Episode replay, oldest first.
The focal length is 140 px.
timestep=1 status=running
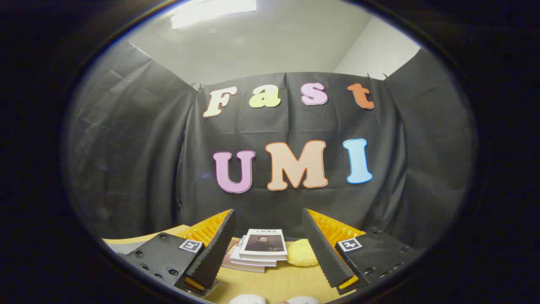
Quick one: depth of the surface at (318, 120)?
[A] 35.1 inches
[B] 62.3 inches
[A] 35.1 inches
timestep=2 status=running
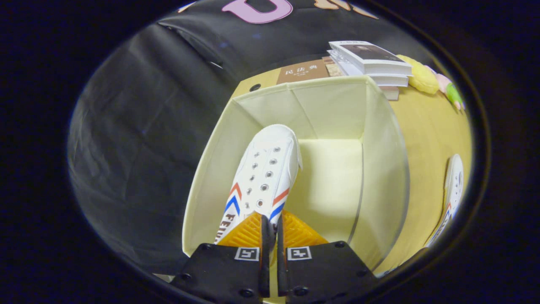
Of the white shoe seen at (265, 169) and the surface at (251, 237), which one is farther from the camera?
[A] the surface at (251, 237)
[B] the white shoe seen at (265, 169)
[B] the white shoe seen at (265, 169)
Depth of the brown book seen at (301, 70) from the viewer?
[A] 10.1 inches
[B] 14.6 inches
[B] 14.6 inches
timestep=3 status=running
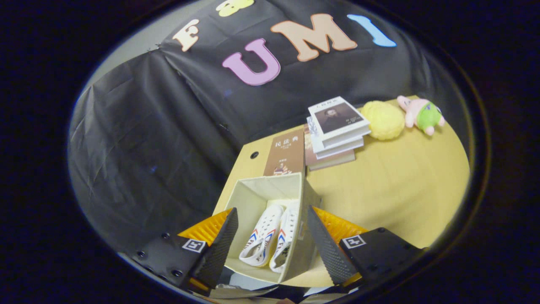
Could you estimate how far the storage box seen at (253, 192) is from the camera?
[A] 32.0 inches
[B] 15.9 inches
[B] 15.9 inches
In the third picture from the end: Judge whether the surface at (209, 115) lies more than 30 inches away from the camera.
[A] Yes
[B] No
[A] Yes
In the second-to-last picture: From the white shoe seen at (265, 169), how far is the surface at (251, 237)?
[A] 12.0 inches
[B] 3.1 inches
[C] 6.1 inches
[B] 3.1 inches
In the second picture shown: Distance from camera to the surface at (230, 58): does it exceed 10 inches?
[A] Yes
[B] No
[A] Yes
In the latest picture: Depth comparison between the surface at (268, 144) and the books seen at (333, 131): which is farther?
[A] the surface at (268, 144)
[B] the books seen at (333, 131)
[A] the surface at (268, 144)
